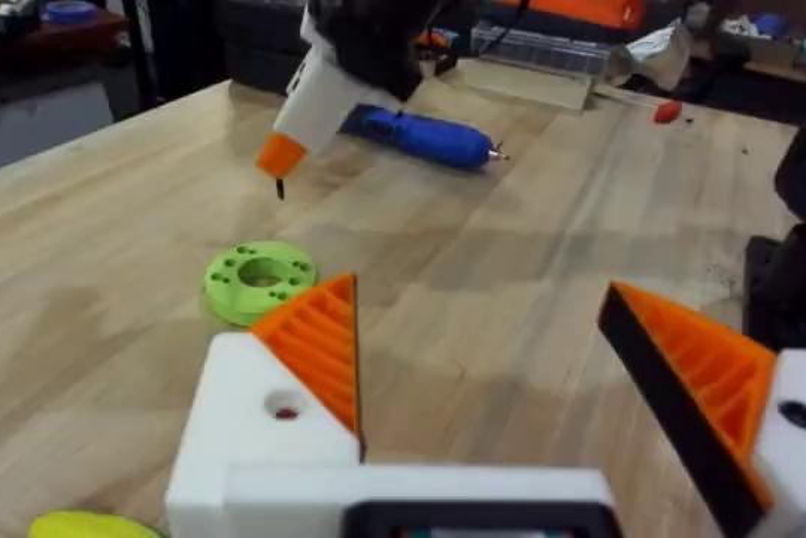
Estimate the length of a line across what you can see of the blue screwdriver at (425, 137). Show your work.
Real size ≈ 4.4 cm
Opposite edges: (420, 156), (432, 118)
Size in the image = sqrt((432 - 420)^2 + (156 - 118)^2) = 40 px
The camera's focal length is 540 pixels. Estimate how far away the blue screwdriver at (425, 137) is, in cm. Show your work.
Depth = focal length * real size / size in the image = 540 * 4.4 / 40 = 59.4 cm
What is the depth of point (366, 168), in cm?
62.3
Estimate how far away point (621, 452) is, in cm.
34.1
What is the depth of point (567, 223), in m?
0.551
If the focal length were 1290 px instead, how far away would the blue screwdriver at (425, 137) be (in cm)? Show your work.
Depth = focal length * real size / size in the image = 1290 * 4.4 / 40 = 141.9 cm
